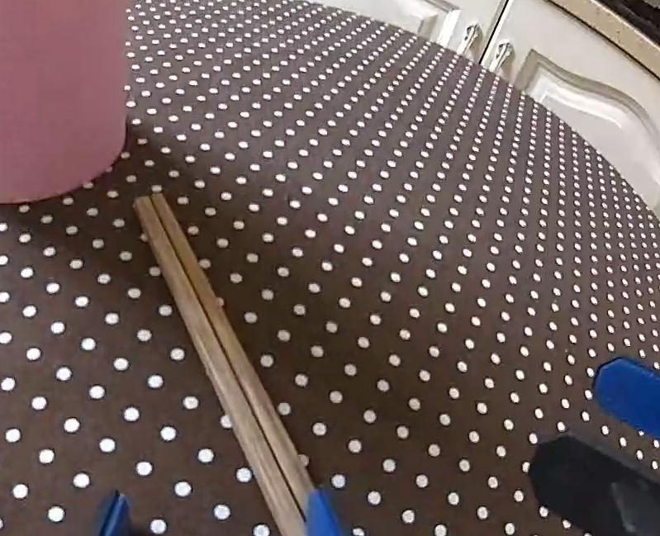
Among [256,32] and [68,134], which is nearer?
[68,134]

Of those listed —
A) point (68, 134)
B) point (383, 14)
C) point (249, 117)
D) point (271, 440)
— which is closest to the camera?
point (271, 440)

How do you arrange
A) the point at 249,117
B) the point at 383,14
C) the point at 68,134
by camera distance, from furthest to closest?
the point at 383,14
the point at 249,117
the point at 68,134

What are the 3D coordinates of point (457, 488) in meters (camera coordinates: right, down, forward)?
(0.041, 0.063, 0.140)

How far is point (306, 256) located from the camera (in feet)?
0.60

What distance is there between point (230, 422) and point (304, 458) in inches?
0.89

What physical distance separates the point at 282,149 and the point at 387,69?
5.47 inches

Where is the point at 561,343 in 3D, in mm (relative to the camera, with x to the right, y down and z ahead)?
(98, 26, 197)

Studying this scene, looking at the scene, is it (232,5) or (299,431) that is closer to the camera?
(299,431)

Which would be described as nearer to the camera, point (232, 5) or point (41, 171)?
point (41, 171)

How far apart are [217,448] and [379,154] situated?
16.4 centimetres

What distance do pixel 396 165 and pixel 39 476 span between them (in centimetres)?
19.8

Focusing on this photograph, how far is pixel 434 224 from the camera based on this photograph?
0.22 m

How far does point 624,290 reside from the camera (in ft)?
0.80

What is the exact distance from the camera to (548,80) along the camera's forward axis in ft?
2.00

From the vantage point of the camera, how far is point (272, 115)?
9.41 inches

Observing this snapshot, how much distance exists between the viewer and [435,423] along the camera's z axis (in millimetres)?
153

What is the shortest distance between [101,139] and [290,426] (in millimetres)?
124

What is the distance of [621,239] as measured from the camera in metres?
0.28

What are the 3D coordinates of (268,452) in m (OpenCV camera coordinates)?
(-0.015, 0.048, 0.127)

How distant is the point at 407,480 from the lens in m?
0.14

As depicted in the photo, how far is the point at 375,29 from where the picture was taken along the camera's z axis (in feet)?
1.21

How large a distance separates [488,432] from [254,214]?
0.369 feet
